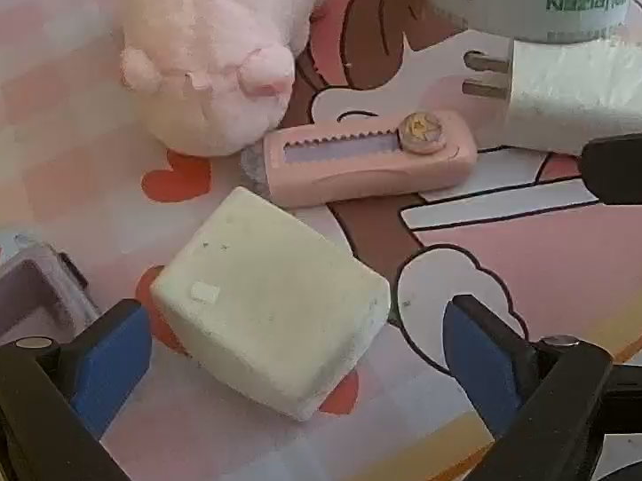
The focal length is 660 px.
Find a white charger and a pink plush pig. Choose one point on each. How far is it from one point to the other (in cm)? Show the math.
White charger: at (574, 93), depth: about 19.8 cm
Pink plush pig: at (218, 0), depth: about 18.6 cm
Gap in the image plane: about 11.3 cm
Depth gap = 19.8 - 18.6 = 1.2 cm
Total distance = sqrt(gap in the image plane^2 + depth gap^2) = sqrt(11.3^2 + 1.2^2) = 11.4 cm
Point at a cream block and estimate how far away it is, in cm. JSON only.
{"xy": [276, 302], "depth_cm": 16.4}
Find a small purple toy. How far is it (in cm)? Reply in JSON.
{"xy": [14, 302], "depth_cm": 15.6}
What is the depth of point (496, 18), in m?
0.21
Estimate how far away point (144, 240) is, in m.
0.21
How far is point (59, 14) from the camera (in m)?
0.28
